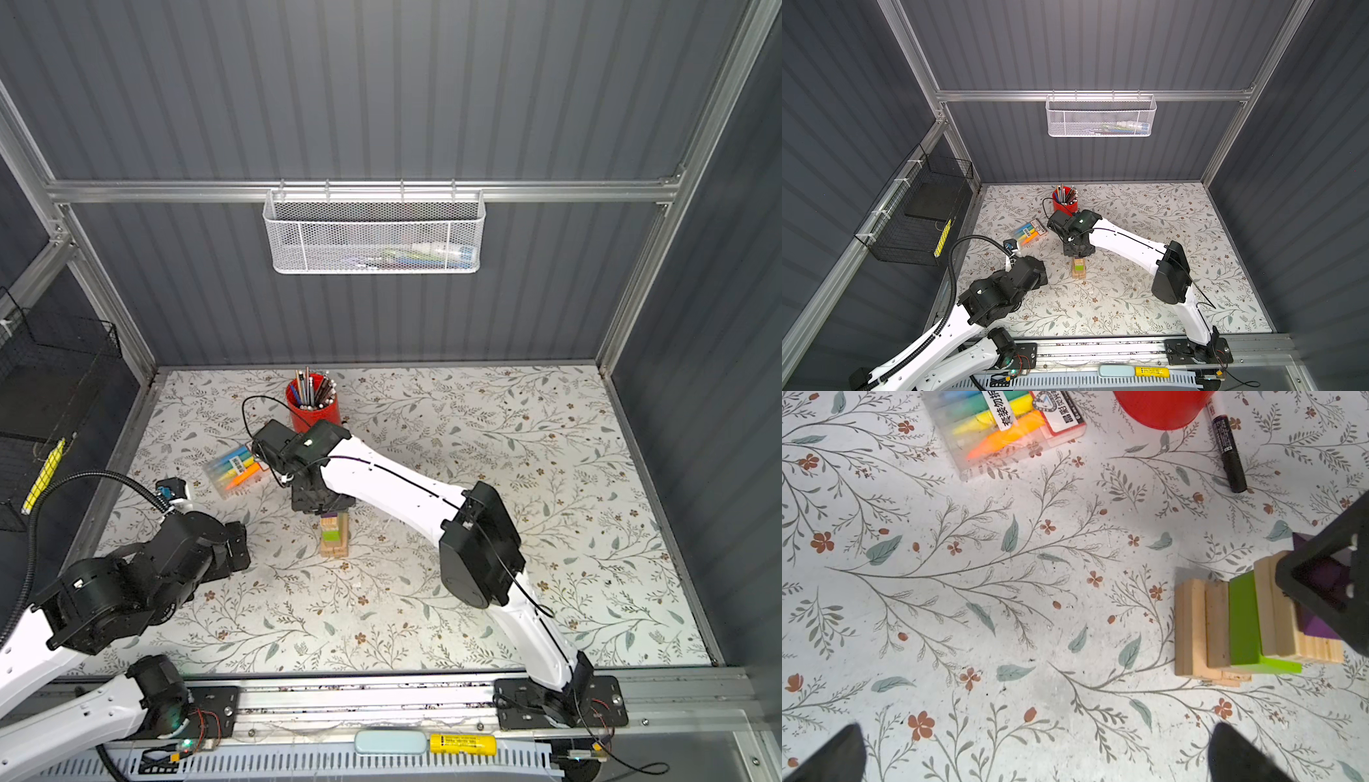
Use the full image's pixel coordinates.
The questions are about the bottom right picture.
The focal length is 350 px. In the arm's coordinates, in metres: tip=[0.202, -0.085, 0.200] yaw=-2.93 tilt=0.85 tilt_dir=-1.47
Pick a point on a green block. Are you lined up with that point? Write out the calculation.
Green block: pixel (1243, 617)
Where the gripper would land if lowered straight down: (1002, 711)
Gap right in the image ≈ 0.163 m
Gap up in the image ≈ 0.057 m
Image right, in the arm's axes = (cos(yaw), sin(yaw)) = (cos(-2.93), sin(-2.93)) = (-0.978, -0.210)
Image up, in the arm's axes = (-sin(yaw), cos(yaw)) = (0.210, -0.978)
Move = gap right × image right + gap up × image up = 0.163 × (-0.978, -0.210) + 0.057 × (0.210, -0.978) = (-0.147, -0.090) m
Goal = tip + move = (0.202, -0.085) + (-0.147, -0.090) = (0.055, -0.175) m
Length of the move = √((-0.147)² + (-0.090)²) = 0.172 m
Lined up (within 0.02 m)? 0.172 ≥ 0.02, so no
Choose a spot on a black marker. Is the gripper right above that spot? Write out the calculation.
Black marker: pixel (1226, 446)
Where the gripper would land if lowered straight down: (1002, 711)
Gap right in the image ≈ 0.231 m
Gap up in the image ≈ 0.239 m
Image right, in the arm's axes = (cos(yaw), sin(yaw)) = (cos(-2.93), sin(-2.93)) = (-0.978, -0.210)
Image up, in the arm's axes = (-sin(yaw), cos(yaw)) = (0.210, -0.978)
Move = gap right × image right + gap up × image up = 0.231 × (-0.978, -0.210) + 0.239 × (0.210, -0.978) = (-0.176, -0.282) m
Goal = tip + move = (0.202, -0.085) + (-0.176, -0.282) = (0.026, -0.367) m
Length of the move = √((-0.176)² + (-0.282)²) = 0.332 m
Lined up (within 0.02 m)? 0.332 ≥ 0.02, so no
